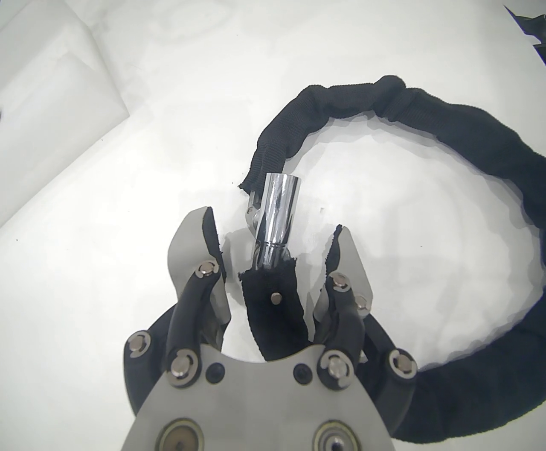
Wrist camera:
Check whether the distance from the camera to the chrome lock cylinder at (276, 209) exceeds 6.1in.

No

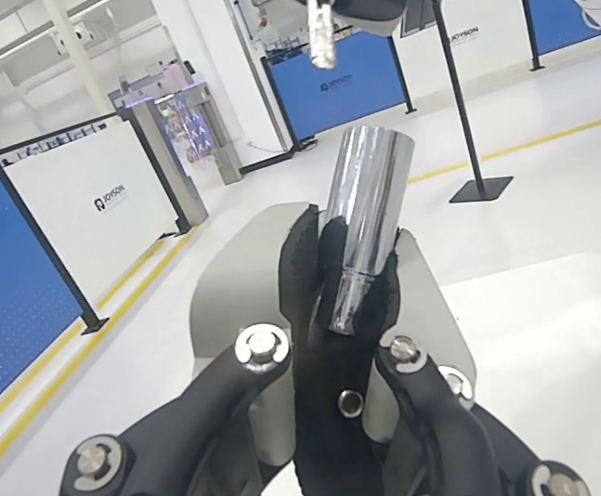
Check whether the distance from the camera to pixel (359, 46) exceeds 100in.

Yes

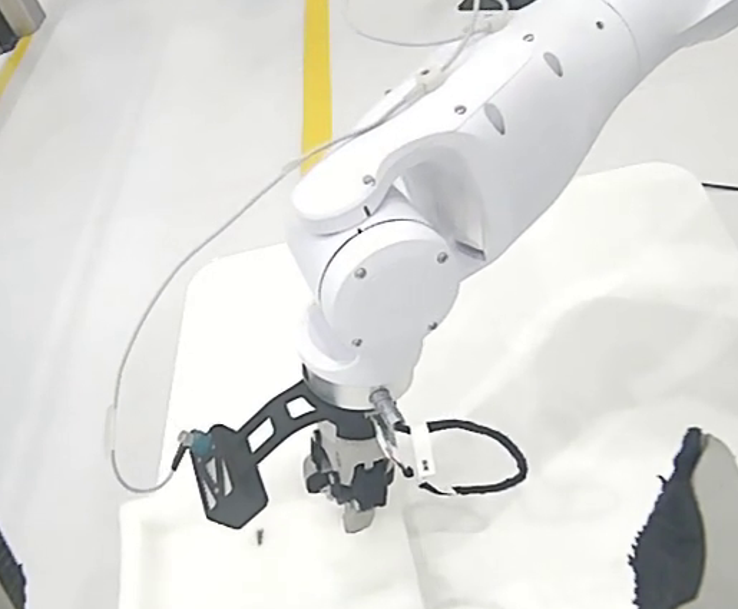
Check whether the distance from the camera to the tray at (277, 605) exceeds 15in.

Yes

